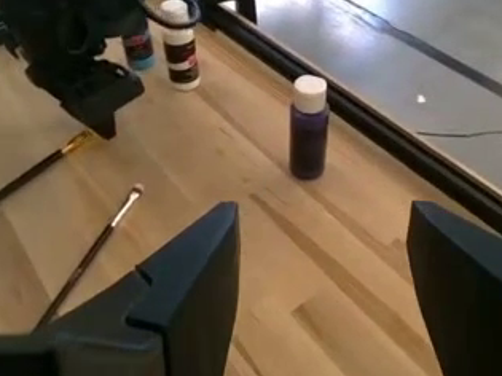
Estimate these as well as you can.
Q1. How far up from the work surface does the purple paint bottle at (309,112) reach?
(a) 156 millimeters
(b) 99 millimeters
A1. (b) 99 millimeters

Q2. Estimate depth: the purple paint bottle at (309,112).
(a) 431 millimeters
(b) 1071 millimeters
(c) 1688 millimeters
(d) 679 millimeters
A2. (a) 431 millimeters

